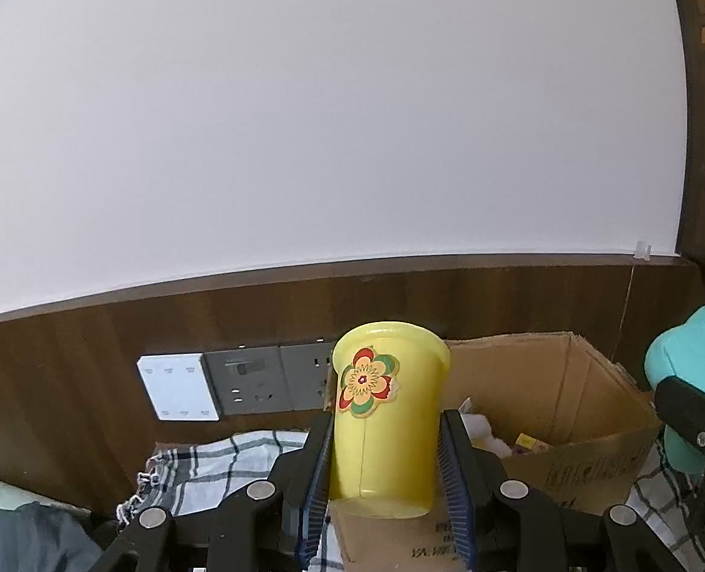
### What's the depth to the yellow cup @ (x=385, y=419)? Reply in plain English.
About 9.7 cm.

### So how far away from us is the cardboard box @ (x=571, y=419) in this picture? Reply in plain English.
Roughly 30.3 cm from the viewpoint.

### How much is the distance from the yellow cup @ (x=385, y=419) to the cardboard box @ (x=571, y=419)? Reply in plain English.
Somewhere around 30.8 cm.

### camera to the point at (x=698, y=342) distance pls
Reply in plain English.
Roughly 10.0 cm from the viewpoint.

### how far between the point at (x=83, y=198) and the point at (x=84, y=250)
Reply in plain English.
My estimate is 6.5 cm.

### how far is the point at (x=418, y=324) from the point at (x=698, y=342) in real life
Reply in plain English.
~27.7 cm

